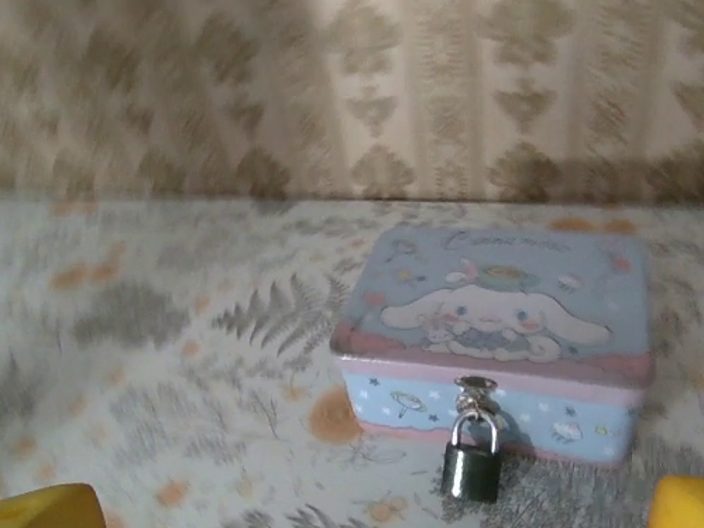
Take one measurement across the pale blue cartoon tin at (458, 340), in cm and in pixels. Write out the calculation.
True span ≈ 17.2 cm
Edges: (333, 334), (649, 351)
Apparent span = √((649 - 333)² + (351 - 334)²) = 316 px
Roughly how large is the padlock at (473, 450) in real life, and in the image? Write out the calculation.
True span ≈ 5.2 cm
Edges: (468, 500), (478, 406)
Apparent span = √((478 - 468)² + (500 - 406)²) = 95 px
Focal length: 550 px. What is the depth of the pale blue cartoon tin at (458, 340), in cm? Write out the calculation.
Distance from the camera = focal length × true span / apparent span = 550 × 17.2 / 316 = 29.9 cm
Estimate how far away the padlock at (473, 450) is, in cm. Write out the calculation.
Distance from the camera = focal length × true span / apparent span = 550 × 5.2 / 95 = 30.1 cm
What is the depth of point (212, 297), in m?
0.50
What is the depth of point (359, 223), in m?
0.55
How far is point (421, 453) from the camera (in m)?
0.34
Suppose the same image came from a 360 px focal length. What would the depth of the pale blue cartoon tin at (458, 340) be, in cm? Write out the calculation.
Distance from the camera = focal length × true span / apparent span = 360 × 17.2 / 316 = 19.6 cm
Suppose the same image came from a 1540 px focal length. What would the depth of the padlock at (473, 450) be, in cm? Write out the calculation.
Distance from the camera = focal length × true span / apparent span = 1540 × 5.2 / 95 = 84.3 cm
